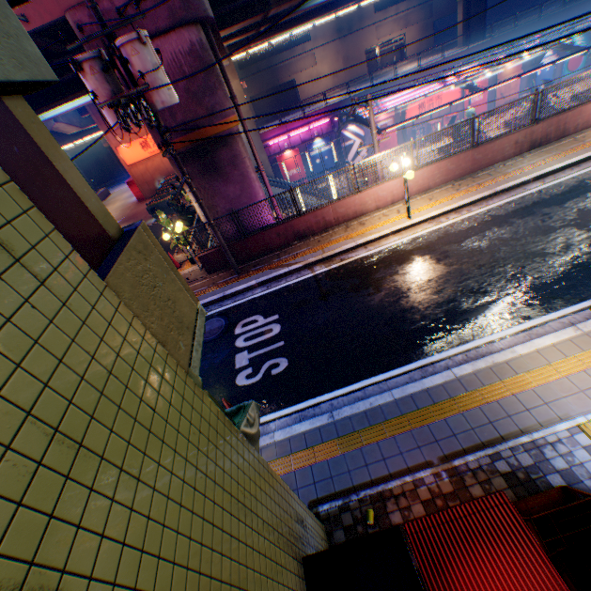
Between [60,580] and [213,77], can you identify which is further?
[213,77]

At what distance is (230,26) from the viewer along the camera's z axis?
13.2 metres

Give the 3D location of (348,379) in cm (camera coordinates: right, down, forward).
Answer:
(130, 207, 742)

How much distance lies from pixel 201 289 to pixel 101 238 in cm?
1043

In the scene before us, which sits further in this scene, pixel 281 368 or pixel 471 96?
pixel 471 96

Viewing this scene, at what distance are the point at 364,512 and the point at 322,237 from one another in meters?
9.86

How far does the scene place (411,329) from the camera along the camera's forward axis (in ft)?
26.0

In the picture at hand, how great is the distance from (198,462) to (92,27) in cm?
1329

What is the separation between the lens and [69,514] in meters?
1.20

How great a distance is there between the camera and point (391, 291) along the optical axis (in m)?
9.26

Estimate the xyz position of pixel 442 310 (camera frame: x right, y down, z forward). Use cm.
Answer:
(396, 41, 808)

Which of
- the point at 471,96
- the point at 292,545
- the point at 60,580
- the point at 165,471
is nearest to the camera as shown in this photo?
the point at 60,580

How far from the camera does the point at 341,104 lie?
30784 mm

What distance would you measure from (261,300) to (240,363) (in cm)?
283

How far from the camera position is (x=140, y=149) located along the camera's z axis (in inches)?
1035

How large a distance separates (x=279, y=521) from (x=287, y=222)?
10.9m

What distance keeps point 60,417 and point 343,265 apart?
10.3 m

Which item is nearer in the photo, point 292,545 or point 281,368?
point 292,545

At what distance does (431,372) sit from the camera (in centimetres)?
682

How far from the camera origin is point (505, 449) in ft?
16.9

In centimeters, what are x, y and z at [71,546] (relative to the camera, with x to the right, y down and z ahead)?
(-86, 97, 116)

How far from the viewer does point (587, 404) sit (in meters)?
5.22

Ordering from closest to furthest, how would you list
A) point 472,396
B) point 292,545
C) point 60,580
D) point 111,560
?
point 60,580, point 111,560, point 292,545, point 472,396
